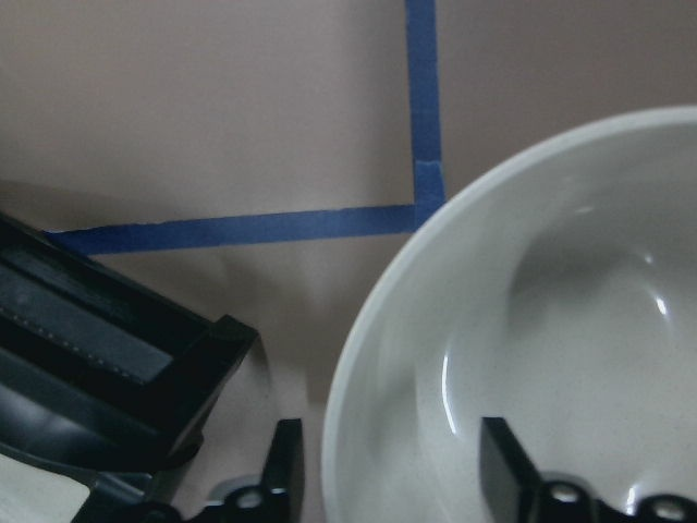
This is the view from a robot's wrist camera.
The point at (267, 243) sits 18 cm from the camera.
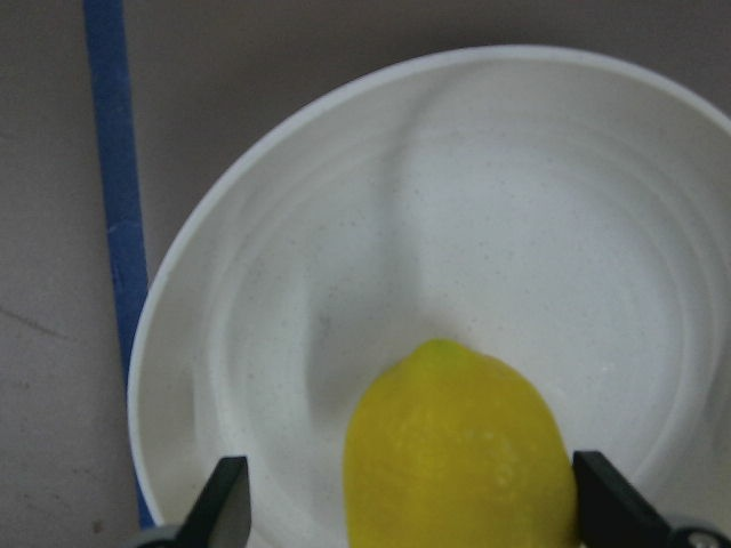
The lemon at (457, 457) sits 12 cm from the camera.
